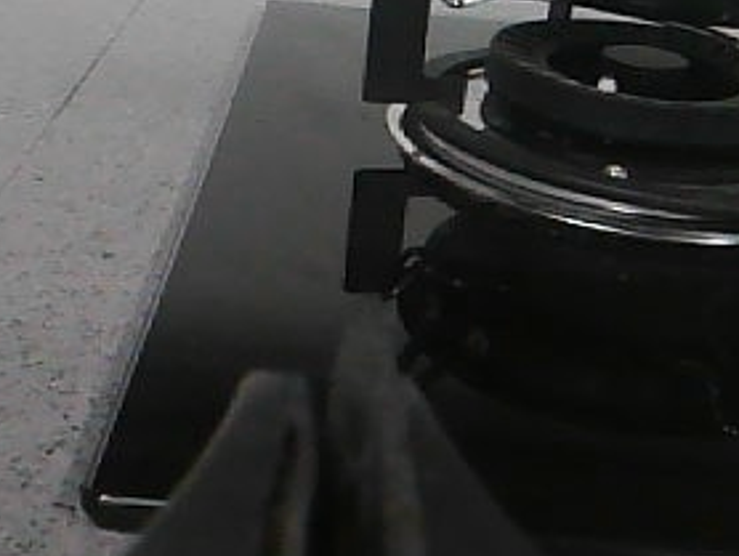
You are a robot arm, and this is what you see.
How far does the surface at x=681, y=227 lie from the point of view of this shot (metres)?
0.395m
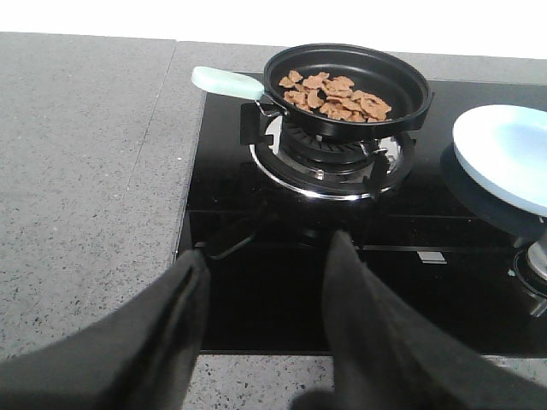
How far does the meat near x=333, y=96 lie from the point of view of this shot (metres)?
0.422m
